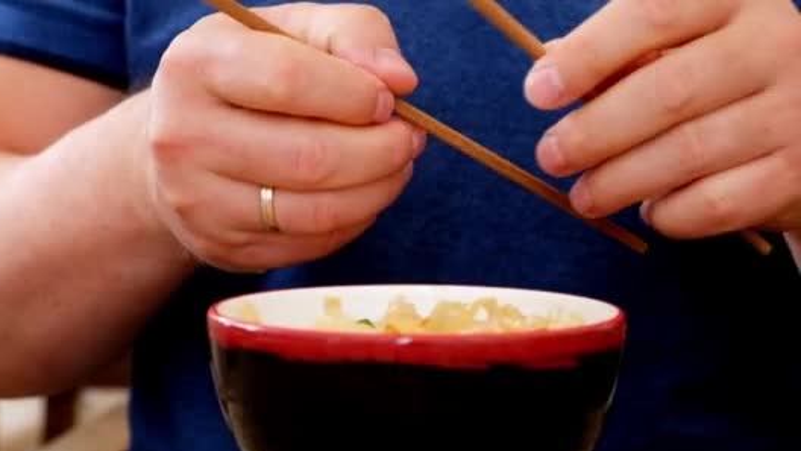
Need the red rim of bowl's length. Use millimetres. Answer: about 138 mm
